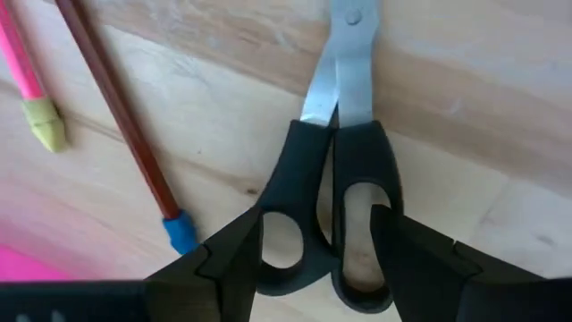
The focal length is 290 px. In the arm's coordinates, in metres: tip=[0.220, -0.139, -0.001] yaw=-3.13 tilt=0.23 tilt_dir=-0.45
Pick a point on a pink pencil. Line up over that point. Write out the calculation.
Pink pencil: pixel (26, 80)
Going straight down, the gripper lands at: (315, 214)
Offset right in the image: about -0.131 m
Offset up in the image: about 0.051 m
Image right, in the arm's axes = (cos(yaw), sin(yaw)) = (cos(-3.13), sin(-3.13)) = (-1.000, -0.012)
Image up, in the arm's axes = (-sin(yaw), cos(yaw)) = (0.012, -1.000)
Move = offset right * image right + offset up * image up = -0.131 * (-1.000, -0.012) + 0.051 * (0.012, -1.000) = (0.132, -0.049) m
Target = tip + move = (0.220, -0.139) + (0.132, -0.049) = (0.352, -0.188) m
Length of the move = sqrt(0.132^2 + (-0.049)^2) = 0.141 m
Lined up already (within 0.02 m)? 0.141 >= 0.02, so no
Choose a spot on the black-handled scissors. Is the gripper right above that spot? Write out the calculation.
Black-handled scissors: pixel (335, 179)
Going straight down, the gripper lands at: (315, 214)
Offset right in the image: about 0.007 m
Offset up in the image: about 0.014 m
Image right, in the arm's axes = (cos(yaw), sin(yaw)) = (cos(-3.13), sin(-3.13)) = (-1.000, -0.012)
Image up, in the arm's axes = (-sin(yaw), cos(yaw)) = (0.012, -1.000)
Move = offset right * image right + offset up * image up = 0.007 * (-1.000, -0.012) + 0.014 * (0.012, -1.000) = (-0.007, -0.014) m
Target = tip + move = (0.220, -0.139) + (-0.007, -0.014) = (0.213, -0.153) m
Length of the move = sqrt((-0.007)^2 + (-0.014)^2) = 0.016 m
Lined up (within 0.02 m)? 0.016 < 0.02, so yes
